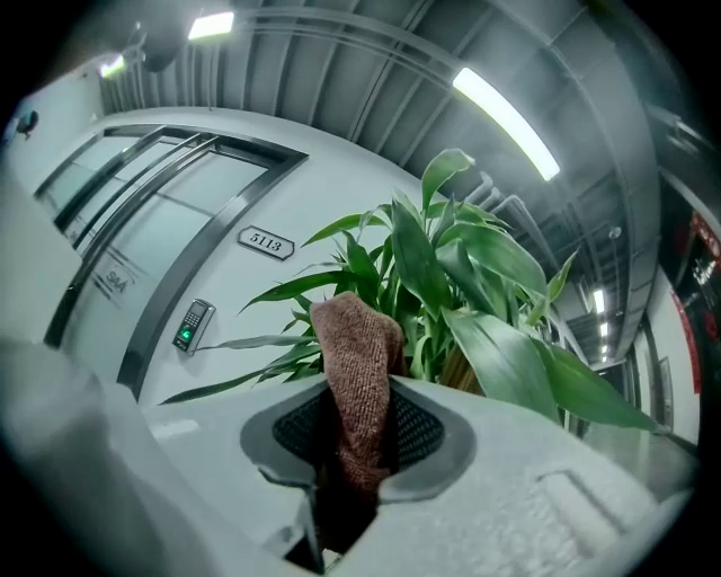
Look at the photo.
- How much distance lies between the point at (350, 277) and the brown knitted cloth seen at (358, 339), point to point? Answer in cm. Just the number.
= 17.7
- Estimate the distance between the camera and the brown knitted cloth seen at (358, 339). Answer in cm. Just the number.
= 8.8
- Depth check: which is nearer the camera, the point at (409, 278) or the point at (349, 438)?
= point at (349, 438)
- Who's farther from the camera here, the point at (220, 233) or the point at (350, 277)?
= point at (220, 233)
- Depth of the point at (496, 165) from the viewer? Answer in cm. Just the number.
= 118.5
